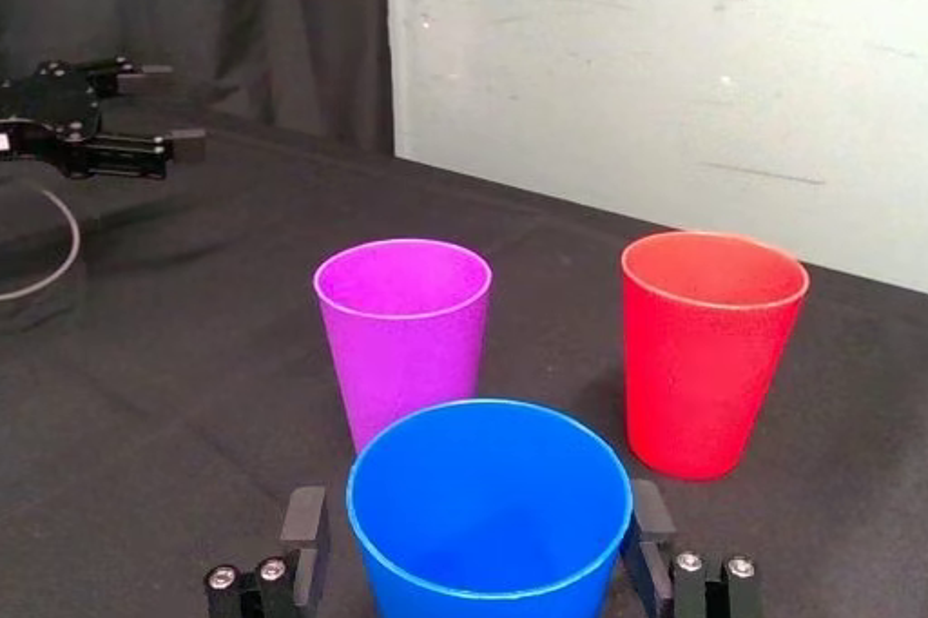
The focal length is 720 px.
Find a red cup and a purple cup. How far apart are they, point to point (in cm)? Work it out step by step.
Red cup: pixel (693, 276), depth ≈ 29.2 cm
Purple cup: pixel (403, 299), depth ≈ 29.4 cm
Difference in the image plane ≈ 11.9 cm
Depth difference = 29.4 - 29.2 = 0.2 cm
Straight-line distance = √(difference in the image plane² + depth difference²) = √(11.9² + 0.2²) = 11.9 cm
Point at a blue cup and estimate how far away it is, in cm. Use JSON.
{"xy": [490, 504], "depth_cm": 19.9}
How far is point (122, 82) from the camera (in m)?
0.45
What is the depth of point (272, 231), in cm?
51.0
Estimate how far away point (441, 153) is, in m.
1.00
